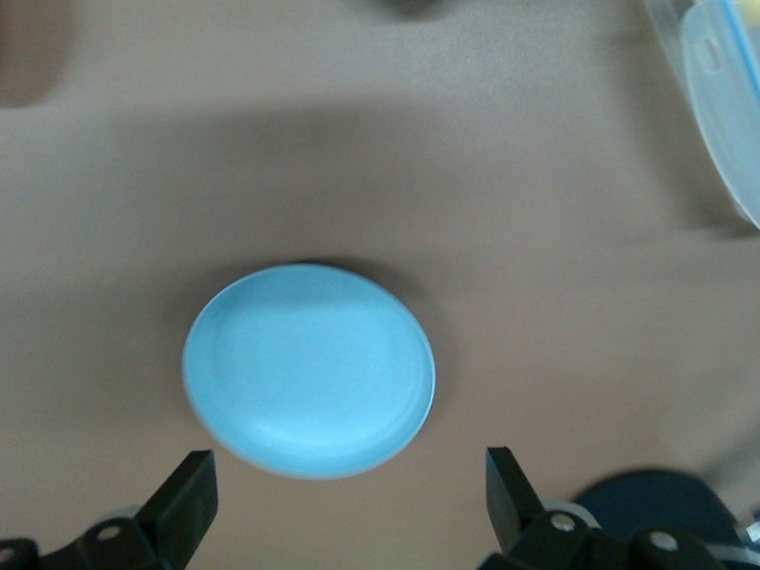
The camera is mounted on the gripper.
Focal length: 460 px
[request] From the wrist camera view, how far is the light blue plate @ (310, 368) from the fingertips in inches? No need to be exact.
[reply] approximately 9 in
